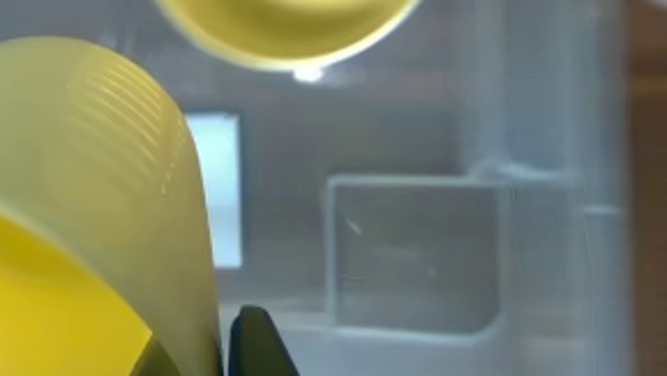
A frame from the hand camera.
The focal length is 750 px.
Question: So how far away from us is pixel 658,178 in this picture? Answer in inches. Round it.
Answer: Around 13 in.

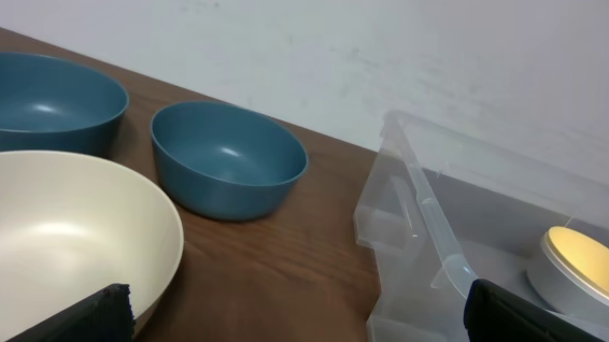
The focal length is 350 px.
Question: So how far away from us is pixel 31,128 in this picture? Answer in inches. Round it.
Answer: Around 14 in.

